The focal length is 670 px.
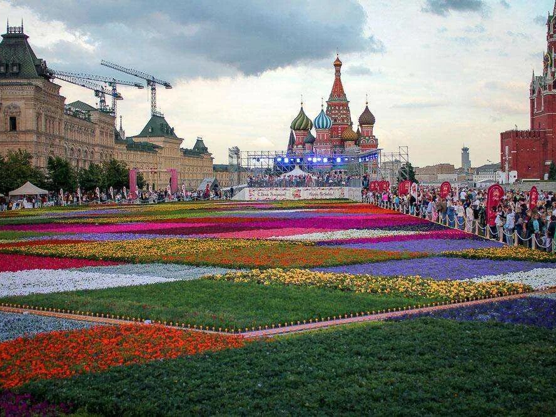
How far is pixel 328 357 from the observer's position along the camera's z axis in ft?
31.4

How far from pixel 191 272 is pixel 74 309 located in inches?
188

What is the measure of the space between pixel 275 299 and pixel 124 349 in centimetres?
405

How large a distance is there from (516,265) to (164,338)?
36.4ft

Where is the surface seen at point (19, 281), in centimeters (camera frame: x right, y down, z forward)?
(-626, 177, 1627)

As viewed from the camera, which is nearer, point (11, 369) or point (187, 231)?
point (11, 369)

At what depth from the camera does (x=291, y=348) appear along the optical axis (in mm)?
10030

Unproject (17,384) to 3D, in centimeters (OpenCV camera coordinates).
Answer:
(-331, 224, 857)

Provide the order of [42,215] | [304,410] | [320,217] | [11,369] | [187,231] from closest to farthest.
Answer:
[304,410] → [11,369] → [187,231] → [320,217] → [42,215]

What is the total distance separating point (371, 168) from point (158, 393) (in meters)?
66.5

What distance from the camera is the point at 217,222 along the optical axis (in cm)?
3412

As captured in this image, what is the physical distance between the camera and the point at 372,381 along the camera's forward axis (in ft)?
28.0

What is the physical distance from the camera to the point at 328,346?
33.3ft

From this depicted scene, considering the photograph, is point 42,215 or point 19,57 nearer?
point 42,215

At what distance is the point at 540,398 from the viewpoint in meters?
7.94

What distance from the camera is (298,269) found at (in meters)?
17.1

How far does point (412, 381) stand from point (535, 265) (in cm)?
1079

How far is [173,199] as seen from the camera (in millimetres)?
75283

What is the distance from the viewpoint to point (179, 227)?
3094cm

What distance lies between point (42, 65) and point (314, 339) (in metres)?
76.9

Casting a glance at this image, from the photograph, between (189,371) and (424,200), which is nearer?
(189,371)

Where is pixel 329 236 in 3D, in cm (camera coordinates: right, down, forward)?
(203, 110, 2622)

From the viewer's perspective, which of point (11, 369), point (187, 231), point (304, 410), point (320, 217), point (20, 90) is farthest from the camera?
point (20, 90)
